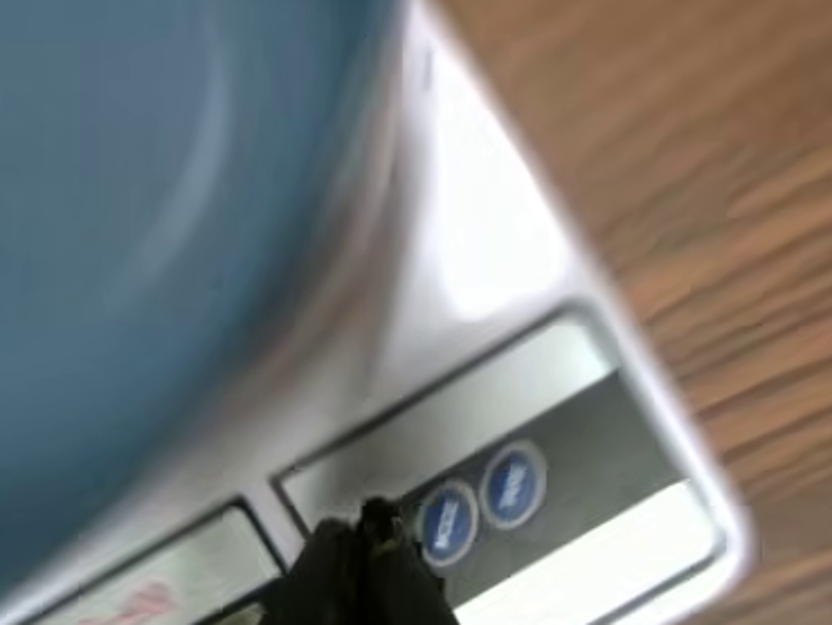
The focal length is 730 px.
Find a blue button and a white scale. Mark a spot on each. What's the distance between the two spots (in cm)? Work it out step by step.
Blue button: at (513, 482), depth ~ 13.6 cm
White scale: at (453, 390), depth ~ 13.6 cm
Gap across the image ~ 2.1 cm
Depth gap = 13.6 - 13.6 = 0.0 cm
Total distance = sqrt(gap across the image**2 + depth gap**2) = sqrt(2.1**2 + 0.0**2) = 2.1 cm
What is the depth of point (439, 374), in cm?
13.6
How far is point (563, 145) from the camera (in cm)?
15.9
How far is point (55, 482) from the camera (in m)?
0.119
